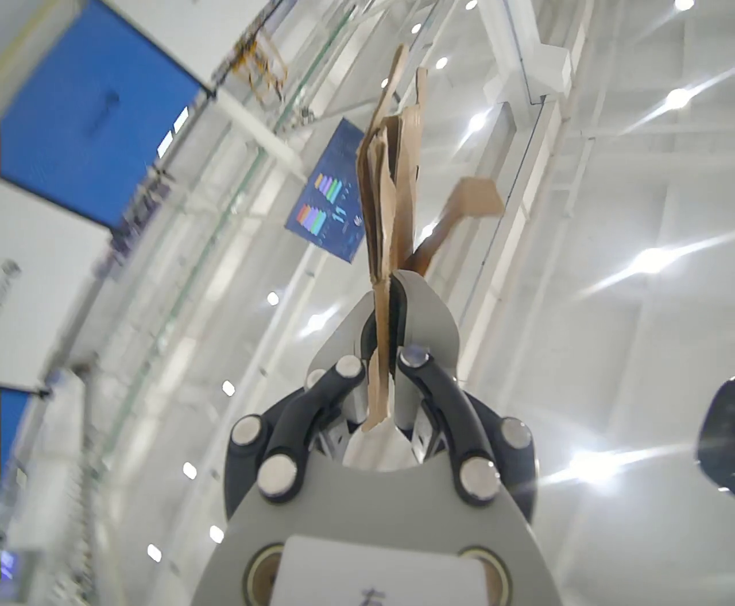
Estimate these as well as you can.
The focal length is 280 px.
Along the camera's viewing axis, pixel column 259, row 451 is 0.07 metres out.
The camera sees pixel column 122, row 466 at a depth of 4.19 metres.
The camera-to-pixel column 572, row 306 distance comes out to 3.26 metres.
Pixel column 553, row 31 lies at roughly 4.05 metres from the camera.
